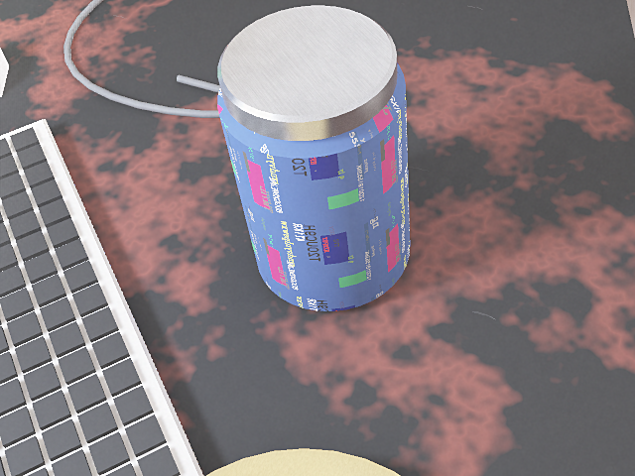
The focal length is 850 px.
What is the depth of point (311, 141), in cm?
37.5
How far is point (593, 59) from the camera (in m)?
0.585
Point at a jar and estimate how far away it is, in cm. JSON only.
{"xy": [319, 153], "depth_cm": 37.5}
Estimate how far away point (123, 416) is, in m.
0.426
